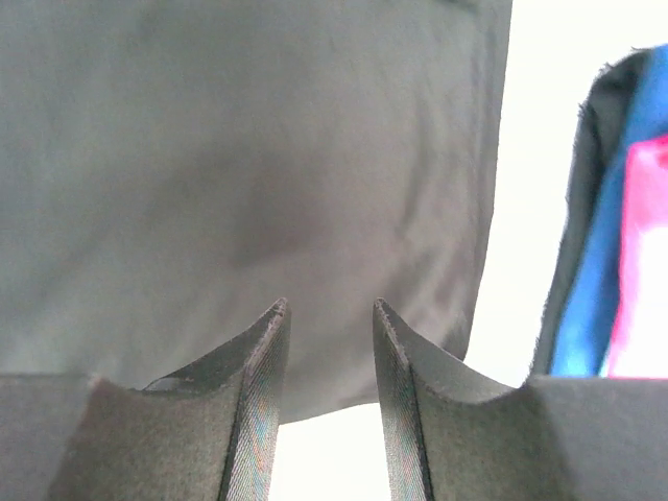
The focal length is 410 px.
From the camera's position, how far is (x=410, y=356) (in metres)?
0.09

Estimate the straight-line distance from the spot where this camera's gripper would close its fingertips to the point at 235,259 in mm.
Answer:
59

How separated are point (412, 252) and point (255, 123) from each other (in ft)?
0.31

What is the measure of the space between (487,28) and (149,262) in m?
0.17

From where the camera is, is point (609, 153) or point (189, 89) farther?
point (609, 153)

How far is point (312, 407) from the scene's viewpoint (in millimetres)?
233

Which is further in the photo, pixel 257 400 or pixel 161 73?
pixel 161 73

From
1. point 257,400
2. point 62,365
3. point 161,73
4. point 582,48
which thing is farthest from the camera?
point 62,365

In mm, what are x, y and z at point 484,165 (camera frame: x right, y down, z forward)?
(68, -41, 186)

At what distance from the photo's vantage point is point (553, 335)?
8.91 inches

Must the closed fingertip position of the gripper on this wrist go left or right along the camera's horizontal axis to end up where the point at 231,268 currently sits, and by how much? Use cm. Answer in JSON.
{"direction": "left", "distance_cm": 4.6}

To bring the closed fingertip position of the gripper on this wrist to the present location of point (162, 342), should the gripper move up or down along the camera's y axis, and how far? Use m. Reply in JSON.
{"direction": "down", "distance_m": 0.023}

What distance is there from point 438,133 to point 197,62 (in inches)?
3.95

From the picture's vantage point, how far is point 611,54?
0.17 meters

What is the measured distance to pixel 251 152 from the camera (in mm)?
166

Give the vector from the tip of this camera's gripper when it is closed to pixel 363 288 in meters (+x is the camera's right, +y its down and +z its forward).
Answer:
(0.016, -0.003, 0.055)

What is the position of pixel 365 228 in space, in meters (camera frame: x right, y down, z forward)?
(0.015, -0.013, 0.190)

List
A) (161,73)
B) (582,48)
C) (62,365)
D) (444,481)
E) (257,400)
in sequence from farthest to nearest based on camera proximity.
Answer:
(62,365), (582,48), (161,73), (257,400), (444,481)

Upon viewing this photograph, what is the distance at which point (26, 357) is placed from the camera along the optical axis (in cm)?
18.9

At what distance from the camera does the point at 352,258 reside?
195 millimetres

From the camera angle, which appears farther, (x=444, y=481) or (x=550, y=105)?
(x=550, y=105)

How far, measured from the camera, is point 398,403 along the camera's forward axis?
8.5cm

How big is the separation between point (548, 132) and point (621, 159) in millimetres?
32

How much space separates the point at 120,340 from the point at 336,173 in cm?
12.9

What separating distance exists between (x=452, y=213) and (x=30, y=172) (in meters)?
0.18

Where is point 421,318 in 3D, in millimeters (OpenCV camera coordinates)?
(46, 34, 218)

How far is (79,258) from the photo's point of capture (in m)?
0.17
